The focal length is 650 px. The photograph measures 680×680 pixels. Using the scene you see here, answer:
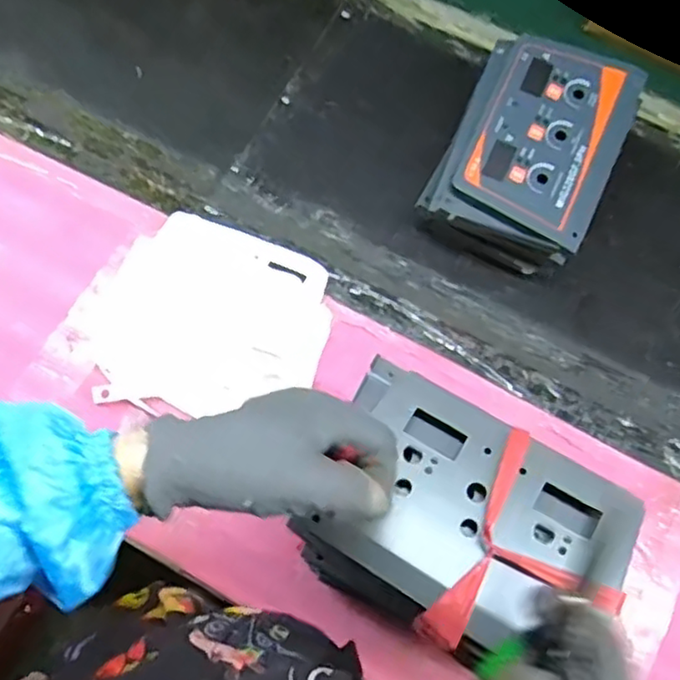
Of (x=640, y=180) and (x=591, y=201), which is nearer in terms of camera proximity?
(x=591, y=201)

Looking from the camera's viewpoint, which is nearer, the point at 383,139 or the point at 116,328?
the point at 116,328

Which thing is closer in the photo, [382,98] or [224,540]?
[224,540]

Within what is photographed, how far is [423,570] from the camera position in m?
0.402

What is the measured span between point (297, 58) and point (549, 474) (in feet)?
1.836

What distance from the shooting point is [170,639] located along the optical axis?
376 millimetres

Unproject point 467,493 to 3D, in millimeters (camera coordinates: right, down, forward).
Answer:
(82, 99, 422)

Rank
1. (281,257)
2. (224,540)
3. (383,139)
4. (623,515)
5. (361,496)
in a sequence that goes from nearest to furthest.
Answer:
(361,496) < (623,515) < (224,540) < (281,257) < (383,139)

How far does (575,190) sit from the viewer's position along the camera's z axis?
594 mm

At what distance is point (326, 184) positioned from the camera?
696mm

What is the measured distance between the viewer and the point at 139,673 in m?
0.345

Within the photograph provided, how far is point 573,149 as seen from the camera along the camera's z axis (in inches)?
23.74

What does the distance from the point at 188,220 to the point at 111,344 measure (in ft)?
0.481

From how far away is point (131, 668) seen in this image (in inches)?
13.59

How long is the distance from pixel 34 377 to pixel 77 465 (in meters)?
0.351

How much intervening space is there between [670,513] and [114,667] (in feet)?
1.578

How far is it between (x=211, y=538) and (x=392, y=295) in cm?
28.8

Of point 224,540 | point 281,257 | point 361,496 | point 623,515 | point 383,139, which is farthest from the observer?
point 383,139

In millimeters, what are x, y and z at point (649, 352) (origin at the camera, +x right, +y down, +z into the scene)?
(304, 12, 641)

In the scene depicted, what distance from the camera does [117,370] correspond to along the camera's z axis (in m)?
0.612

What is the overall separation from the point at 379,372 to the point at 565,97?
0.347m

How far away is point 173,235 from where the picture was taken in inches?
25.89

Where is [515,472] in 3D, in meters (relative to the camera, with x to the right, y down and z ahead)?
(0.111, 0.084, 0.413)
